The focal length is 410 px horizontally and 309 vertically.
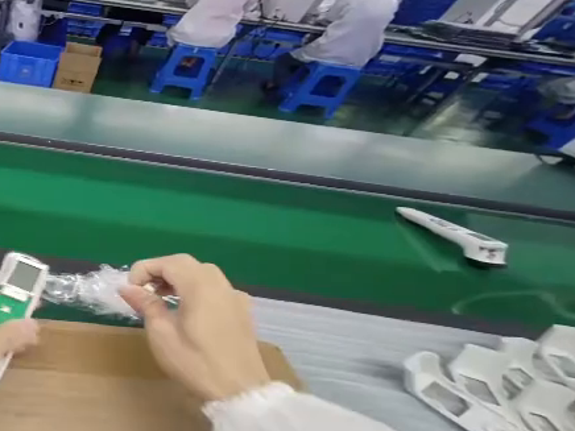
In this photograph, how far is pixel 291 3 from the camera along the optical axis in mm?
3543

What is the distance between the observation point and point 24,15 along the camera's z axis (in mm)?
2577

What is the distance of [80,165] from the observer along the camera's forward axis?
53.6 cm

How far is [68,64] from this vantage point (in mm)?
2735

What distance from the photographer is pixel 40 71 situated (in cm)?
254.0

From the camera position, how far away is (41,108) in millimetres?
1218
